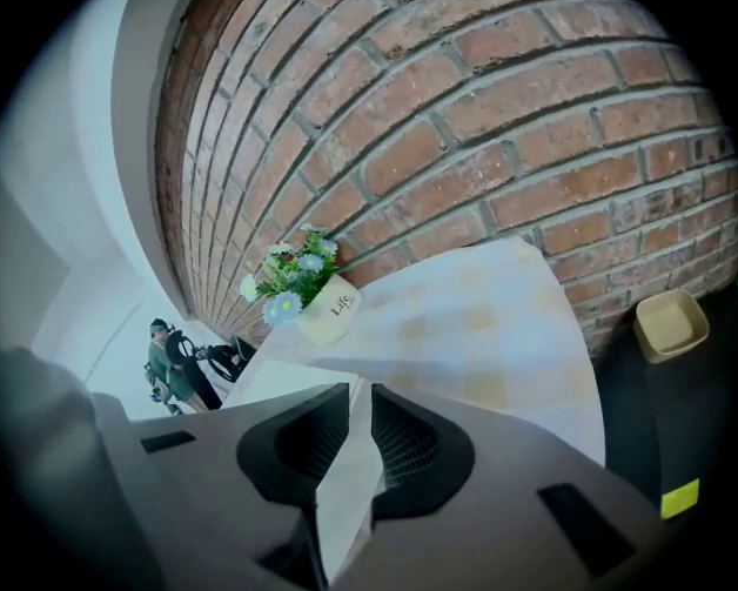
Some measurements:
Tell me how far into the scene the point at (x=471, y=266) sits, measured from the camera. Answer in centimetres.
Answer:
About 20.1cm from the camera.
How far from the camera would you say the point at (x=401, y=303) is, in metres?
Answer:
0.249m, roughly.
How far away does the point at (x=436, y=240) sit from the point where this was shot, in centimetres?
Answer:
Around 24.0cm.
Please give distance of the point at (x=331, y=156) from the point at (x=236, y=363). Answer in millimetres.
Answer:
I get 1581mm.
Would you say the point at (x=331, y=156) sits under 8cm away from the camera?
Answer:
no
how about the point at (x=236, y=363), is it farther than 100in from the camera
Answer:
no
